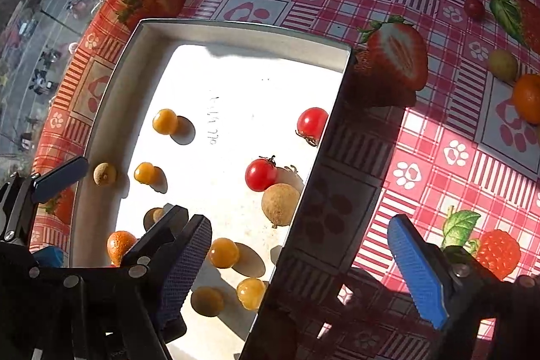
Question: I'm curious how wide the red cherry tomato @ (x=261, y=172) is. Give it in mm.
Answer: Just about 21 millimetres.

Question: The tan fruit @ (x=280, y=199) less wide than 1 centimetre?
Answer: no

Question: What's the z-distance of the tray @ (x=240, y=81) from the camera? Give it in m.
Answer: It's 0.198 metres away.

